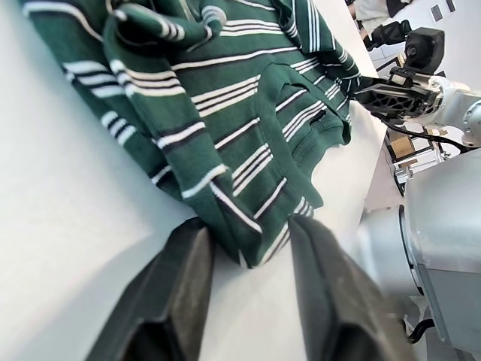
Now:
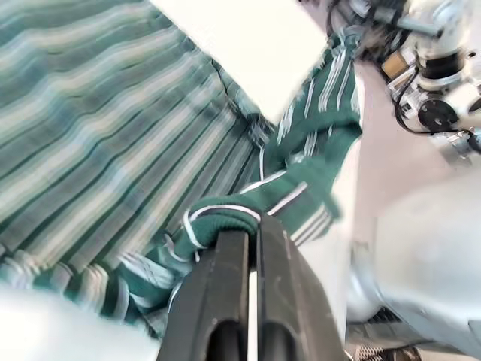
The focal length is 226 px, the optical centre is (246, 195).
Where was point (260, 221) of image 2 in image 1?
moved
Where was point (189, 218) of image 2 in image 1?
moved
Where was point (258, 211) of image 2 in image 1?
moved
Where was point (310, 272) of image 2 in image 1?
on the gripper
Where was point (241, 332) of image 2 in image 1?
on the gripper
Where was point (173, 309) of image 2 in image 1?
on the gripper
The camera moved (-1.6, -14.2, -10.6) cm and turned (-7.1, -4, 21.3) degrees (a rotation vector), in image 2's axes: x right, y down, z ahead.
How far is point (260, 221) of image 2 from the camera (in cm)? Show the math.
In image 1: it moved, so can't triangulate
Estimated depth ≈ 8.2 cm
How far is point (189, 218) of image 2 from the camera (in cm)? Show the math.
In image 1: it moved, so can't triangulate
Estimated depth ≈ 8.4 cm
